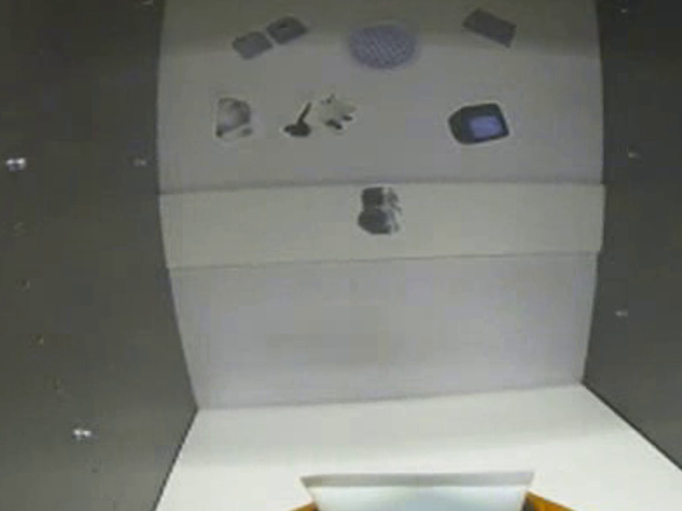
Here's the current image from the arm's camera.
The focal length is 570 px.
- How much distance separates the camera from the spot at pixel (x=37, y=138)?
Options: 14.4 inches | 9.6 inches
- 9.6 inches
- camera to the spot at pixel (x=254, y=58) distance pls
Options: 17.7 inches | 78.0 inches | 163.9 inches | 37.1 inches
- 17.7 inches
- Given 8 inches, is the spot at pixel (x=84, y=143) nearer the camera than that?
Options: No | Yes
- No
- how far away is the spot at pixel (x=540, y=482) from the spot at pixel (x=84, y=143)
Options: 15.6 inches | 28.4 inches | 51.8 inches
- 15.6 inches
